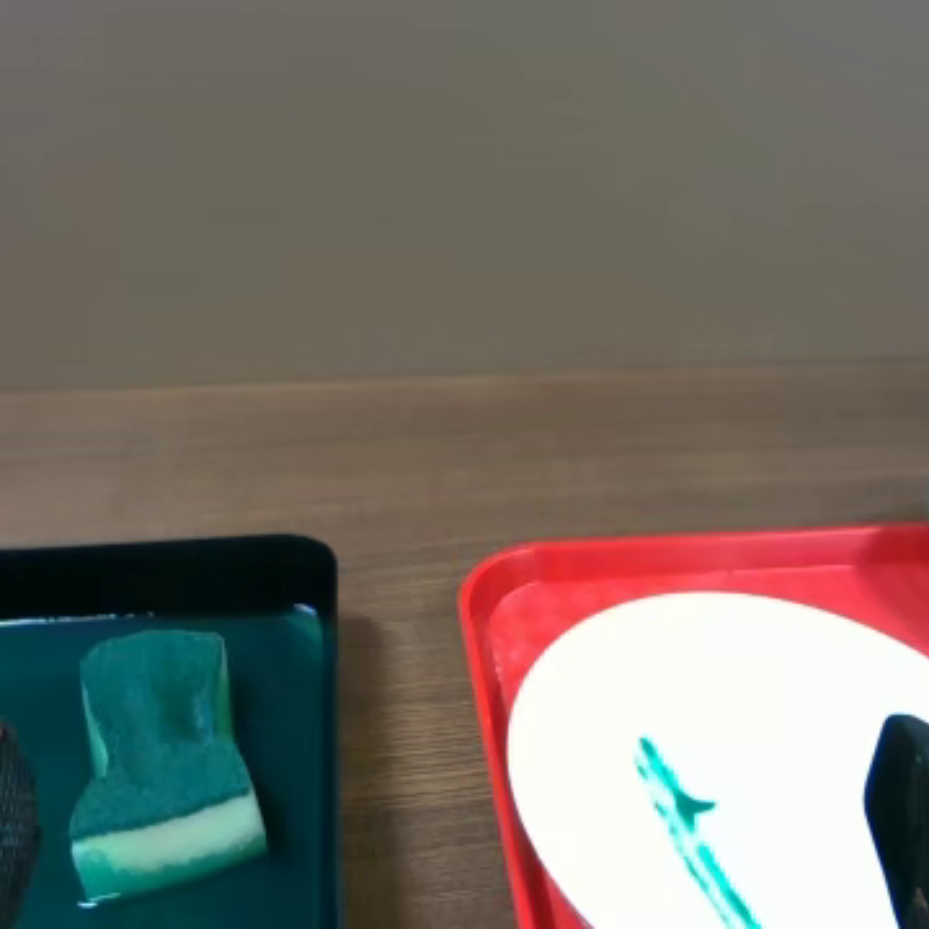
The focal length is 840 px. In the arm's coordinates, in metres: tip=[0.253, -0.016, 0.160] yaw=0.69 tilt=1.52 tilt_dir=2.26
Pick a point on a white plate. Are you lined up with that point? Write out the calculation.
White plate: at (762, 752)
Spot straight below the gripper: below the image
Gap right in the image ≈ 0.117 m
Gap up in the image ≈ 0.153 m
Image right, in the arm's axes = (cos(yaw), sin(yaw)) = (cos(0.69), sin(0.69)) = (0.771, 0.637)
Image up, in the arm's axes = (-sin(yaw), cos(yaw)) = (-0.637, 0.771)
Move = gap right × image right + gap up × image up = 0.117 × (0.771, 0.637) + 0.153 × (-0.637, 0.771) = (-0.007, 0.192) m
Goal = tip + move = (0.253, -0.016) + (-0.007, 0.192) = (0.246, 0.176) m
Length of the move = √((-0.007)² + 0.192²) = 0.192 m
Lined up (within 0.02 m)? 0.192 ≥ 0.02, so no
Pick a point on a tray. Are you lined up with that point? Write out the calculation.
Tray: at (496, 620)
Spot straight below the gripper: below the image
Gap right in the image ≈ 0.022 m
Gap up in the image ≈ 0.229 m
Image right, in the arm's axes = (cos(yaw), sin(yaw)) = (cos(0.69), sin(0.69)) = (0.771, 0.637)
Image up, in the arm's axes = (-sin(yaw), cos(yaw)) = (-0.637, 0.771)
Move = gap right × image right + gap up × image up = 0.022 × (0.771, 0.637) + 0.229 × (-0.637, 0.771) = (-0.129, 0.191) m
Goal = tip + move = (0.253, -0.016) + (-0.129, 0.191) = (0.124, 0.175) m
Length of the move = √((-0.129)² + 0.191²) = 0.230 m
Lined up (within 0.02 m)? 0.230 ≥ 0.02, so no
